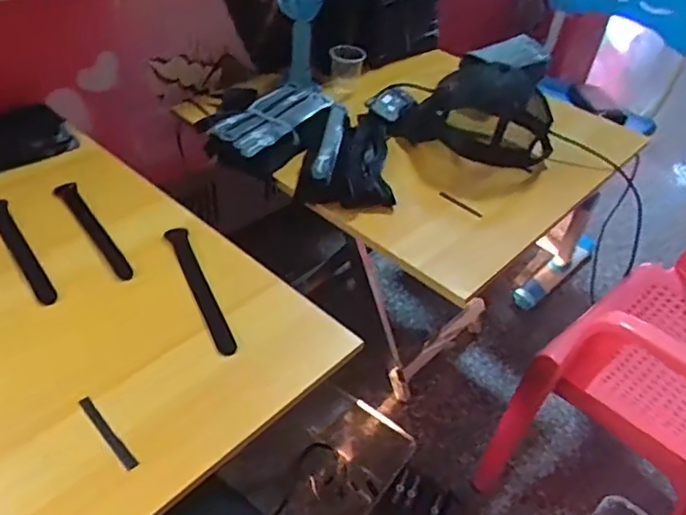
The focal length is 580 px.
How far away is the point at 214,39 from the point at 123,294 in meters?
0.548

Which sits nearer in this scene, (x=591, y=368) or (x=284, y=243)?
(x=591, y=368)

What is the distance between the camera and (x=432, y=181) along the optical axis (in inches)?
37.11

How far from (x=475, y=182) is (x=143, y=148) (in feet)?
1.910

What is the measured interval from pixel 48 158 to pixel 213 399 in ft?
1.461

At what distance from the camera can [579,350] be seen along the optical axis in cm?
80.1

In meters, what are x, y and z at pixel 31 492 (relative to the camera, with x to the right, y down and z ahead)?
(-0.239, 0.180, 0.446)

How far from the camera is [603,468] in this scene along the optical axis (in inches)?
45.69

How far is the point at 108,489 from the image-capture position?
0.456 metres

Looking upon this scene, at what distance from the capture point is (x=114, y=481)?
46.0 centimetres

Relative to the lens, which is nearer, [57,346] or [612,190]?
[57,346]

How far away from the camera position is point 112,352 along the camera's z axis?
546 millimetres

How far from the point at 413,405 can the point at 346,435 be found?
169mm

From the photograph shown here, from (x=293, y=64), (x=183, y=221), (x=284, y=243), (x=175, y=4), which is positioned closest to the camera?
(x=183, y=221)

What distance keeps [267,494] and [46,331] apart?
600mm

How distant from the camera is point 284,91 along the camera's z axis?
3.093ft

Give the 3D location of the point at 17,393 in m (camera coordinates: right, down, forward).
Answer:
(-0.282, 0.118, 0.506)

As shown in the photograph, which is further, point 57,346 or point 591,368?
point 591,368

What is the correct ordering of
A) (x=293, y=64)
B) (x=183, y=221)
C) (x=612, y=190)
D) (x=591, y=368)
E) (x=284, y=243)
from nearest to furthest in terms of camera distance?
(x=183, y=221)
(x=591, y=368)
(x=293, y=64)
(x=612, y=190)
(x=284, y=243)

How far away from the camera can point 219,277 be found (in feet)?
2.050

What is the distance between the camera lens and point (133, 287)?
1.996 feet

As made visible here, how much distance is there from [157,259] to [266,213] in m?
0.765

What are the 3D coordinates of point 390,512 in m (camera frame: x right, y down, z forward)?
(0.079, 0.429, 0.982)
